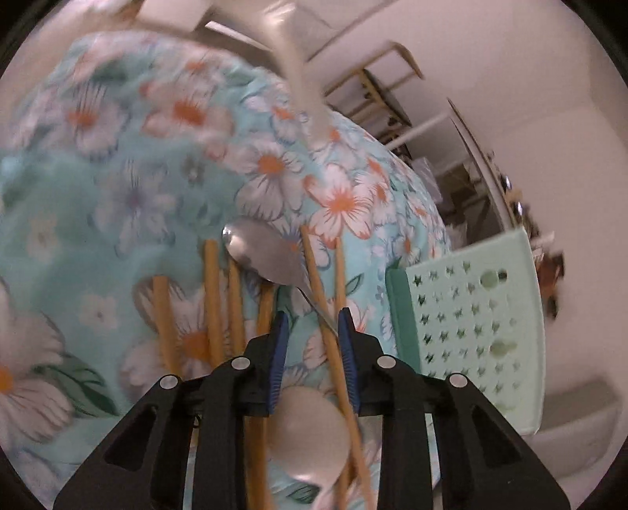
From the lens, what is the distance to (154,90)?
108 mm

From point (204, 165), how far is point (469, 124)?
2.46 m

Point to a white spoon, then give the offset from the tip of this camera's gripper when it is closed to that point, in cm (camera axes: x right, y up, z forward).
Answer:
[310,436], offset (-0.1, -6.1, -2.1)

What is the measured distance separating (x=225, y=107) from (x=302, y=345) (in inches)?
7.02

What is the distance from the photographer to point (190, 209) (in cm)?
11.4

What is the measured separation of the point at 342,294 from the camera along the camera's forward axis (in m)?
0.17

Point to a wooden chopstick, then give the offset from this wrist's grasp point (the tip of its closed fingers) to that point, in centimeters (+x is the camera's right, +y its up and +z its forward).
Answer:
[332, 348], offset (1.3, -2.3, 2.5)

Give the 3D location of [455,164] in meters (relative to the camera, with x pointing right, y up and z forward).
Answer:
(1.064, 0.698, 1.450)

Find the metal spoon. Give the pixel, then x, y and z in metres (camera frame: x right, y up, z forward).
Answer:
[263,251], at (-0.028, 0.005, 0.140)

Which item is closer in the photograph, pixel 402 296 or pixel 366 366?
pixel 366 366

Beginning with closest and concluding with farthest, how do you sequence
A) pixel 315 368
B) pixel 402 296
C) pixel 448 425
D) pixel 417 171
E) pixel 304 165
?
1. pixel 448 425
2. pixel 315 368
3. pixel 304 165
4. pixel 402 296
5. pixel 417 171

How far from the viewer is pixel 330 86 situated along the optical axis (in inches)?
53.14

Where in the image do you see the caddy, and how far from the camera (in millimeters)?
(471, 326), 170 millimeters

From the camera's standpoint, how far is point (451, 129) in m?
1.71

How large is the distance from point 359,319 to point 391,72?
1.75 meters

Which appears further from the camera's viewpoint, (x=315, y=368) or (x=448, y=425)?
(x=315, y=368)

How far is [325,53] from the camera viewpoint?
1.20 meters

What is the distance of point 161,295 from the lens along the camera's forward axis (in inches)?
3.66

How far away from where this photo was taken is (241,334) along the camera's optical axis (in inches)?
4.54

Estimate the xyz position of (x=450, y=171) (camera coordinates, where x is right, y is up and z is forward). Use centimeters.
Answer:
(107.8, 68.0, 155.0)

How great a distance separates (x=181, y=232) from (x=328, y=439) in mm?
140
